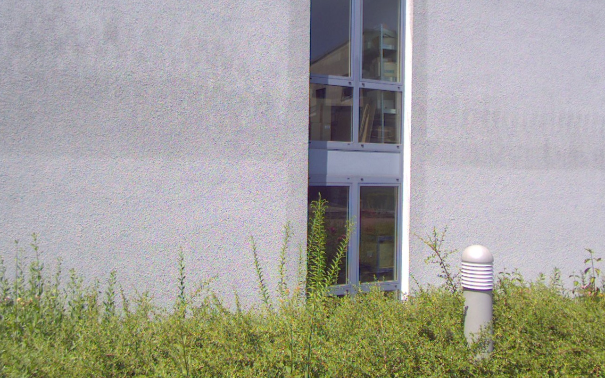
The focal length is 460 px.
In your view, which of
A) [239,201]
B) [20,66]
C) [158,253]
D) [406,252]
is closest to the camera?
[20,66]

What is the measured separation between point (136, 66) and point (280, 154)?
2329 mm

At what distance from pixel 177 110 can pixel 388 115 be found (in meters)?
3.90

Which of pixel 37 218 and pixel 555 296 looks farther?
pixel 555 296

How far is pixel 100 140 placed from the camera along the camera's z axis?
221 inches

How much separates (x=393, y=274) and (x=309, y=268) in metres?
2.34

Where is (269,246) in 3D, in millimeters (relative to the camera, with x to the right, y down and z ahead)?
(-484, 808, 6779)

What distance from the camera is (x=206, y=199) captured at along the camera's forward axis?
20.7 ft

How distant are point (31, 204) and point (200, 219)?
213cm

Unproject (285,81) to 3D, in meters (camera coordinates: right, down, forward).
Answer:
(-0.25, -1.51, 6.81)

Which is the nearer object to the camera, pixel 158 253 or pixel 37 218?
pixel 37 218

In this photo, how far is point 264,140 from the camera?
6.68m

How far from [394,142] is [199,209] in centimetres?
354

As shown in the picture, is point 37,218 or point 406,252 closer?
point 37,218

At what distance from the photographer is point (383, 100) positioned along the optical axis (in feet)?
26.8

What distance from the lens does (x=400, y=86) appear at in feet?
26.3

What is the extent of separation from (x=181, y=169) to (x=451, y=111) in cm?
484

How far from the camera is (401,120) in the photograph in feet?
26.3

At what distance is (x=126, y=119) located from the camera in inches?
227

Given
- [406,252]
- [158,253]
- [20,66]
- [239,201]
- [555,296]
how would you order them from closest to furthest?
[20,66]
[158,253]
[239,201]
[406,252]
[555,296]

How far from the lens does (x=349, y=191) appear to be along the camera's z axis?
7.61 meters

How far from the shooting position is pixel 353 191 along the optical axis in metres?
9.38

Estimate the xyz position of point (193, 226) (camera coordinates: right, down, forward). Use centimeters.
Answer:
(-149, 50, 624)
